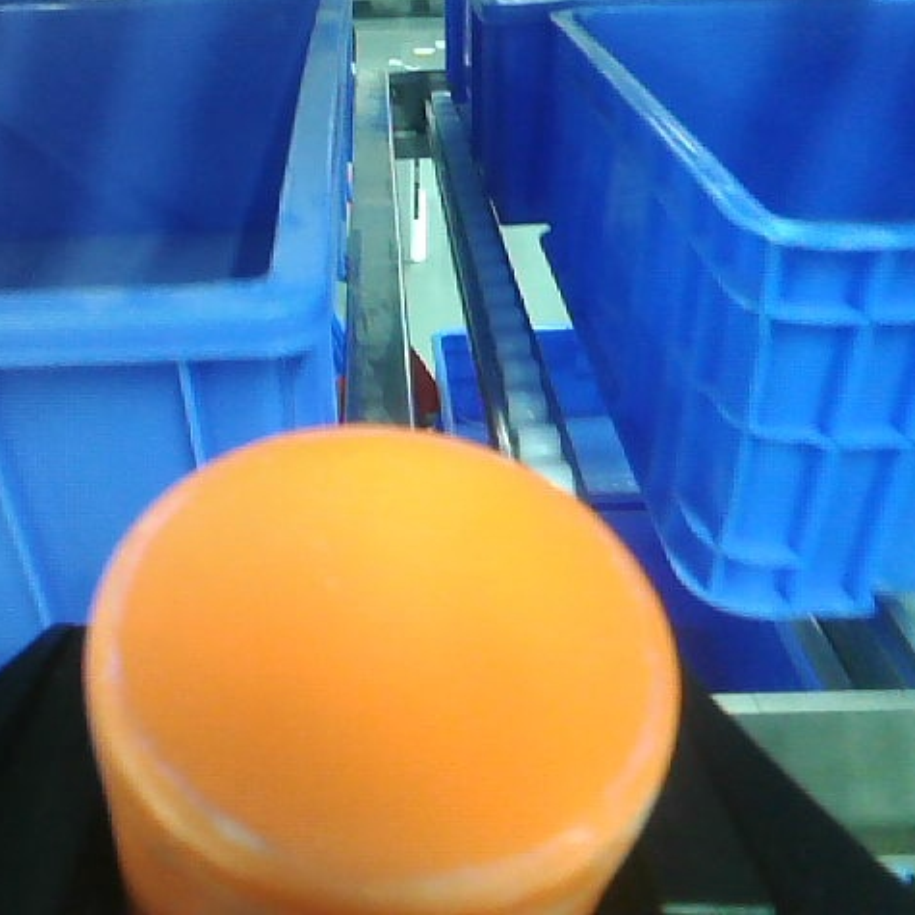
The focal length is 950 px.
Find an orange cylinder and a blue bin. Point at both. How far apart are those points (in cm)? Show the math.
Orange cylinder: at (382, 675), depth ≈ 7.3 cm
Blue bin: at (763, 235), depth ≈ 29.7 cm
Difference in the image plane ≈ 15.0 cm
Depth difference = 29.7 − 7.3 = 22.4 cm
Straight-line distance = √(difference in the image plane² + depth difference²) = √(15.0² + 22.4²) = 27.0 cm
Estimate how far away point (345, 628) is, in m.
0.076
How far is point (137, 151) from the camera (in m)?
0.671
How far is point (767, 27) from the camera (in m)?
0.632
